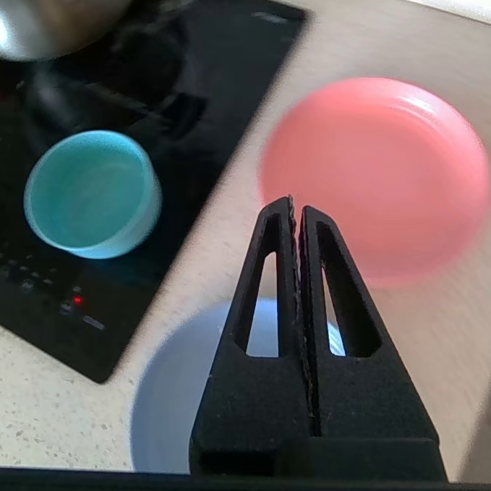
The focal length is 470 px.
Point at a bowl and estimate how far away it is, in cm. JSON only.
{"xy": [93, 195], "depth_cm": 46.4}
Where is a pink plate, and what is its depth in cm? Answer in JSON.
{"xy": [374, 173], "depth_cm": 44.5}
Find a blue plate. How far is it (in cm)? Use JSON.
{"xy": [172, 398], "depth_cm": 39.6}
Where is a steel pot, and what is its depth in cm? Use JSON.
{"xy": [12, 6], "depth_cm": 43.0}
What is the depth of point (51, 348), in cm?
43.4
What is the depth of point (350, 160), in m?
0.454
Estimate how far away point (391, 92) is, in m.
0.458
